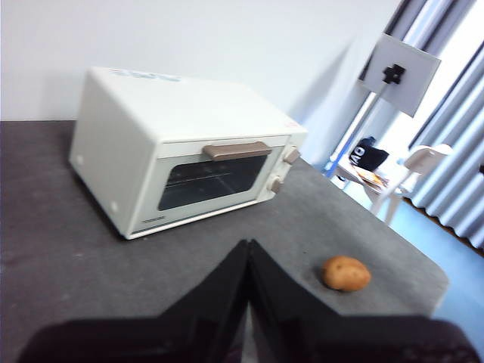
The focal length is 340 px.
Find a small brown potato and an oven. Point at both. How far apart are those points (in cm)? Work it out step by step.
Small brown potato: pixel (347, 273), depth ~ 62.0 cm
Oven: pixel (185, 154), depth ~ 47.3 cm
Offset across the image ~ 33.3 cm
Depth offset = 62.0 - 47.3 = 14.7 cm
Straight-line distance = sqrt(offset across the image**2 + depth offset**2) = sqrt(33.3**2 + 14.7**2) = 36.4 cm
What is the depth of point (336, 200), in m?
0.953
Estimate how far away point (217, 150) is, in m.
0.490
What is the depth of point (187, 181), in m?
0.517
